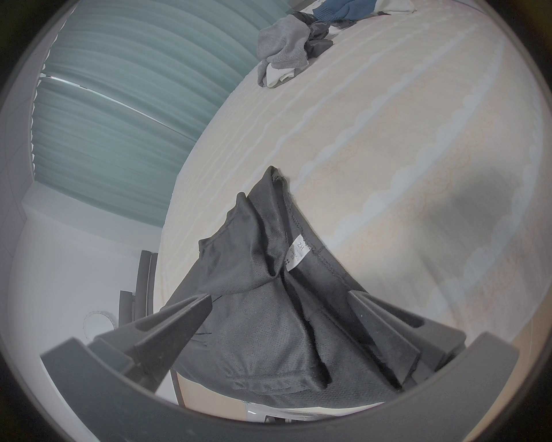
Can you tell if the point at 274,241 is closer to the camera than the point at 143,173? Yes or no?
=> yes
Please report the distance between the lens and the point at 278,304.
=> 11.3cm
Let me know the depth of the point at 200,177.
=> 47.9cm
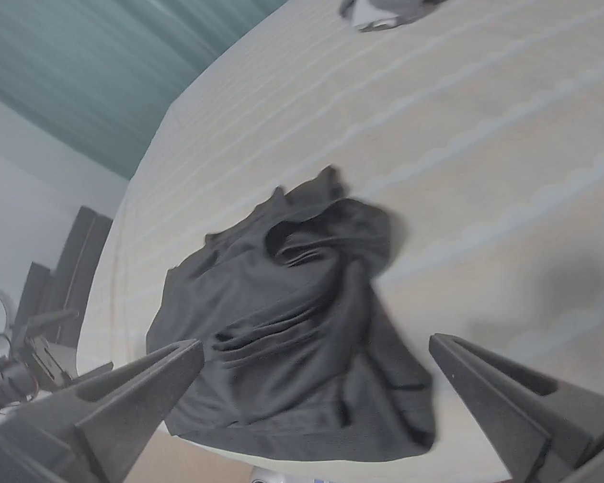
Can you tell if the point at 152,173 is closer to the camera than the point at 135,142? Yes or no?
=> yes
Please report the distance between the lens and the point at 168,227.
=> 45.4cm
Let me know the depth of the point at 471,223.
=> 14.8cm
